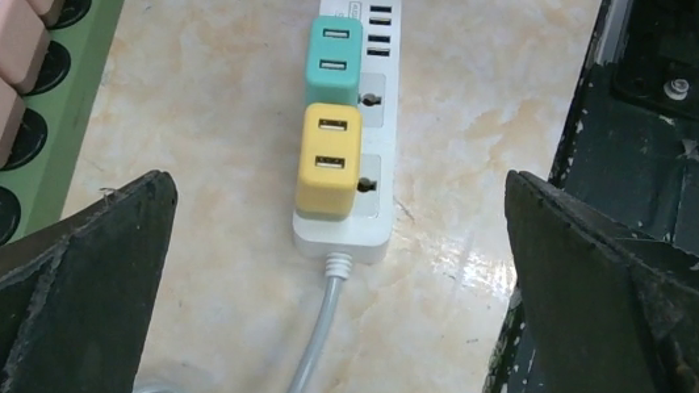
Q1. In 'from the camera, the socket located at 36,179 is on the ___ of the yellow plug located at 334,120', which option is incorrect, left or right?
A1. Right.

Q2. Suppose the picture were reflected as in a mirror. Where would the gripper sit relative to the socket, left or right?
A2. Left.

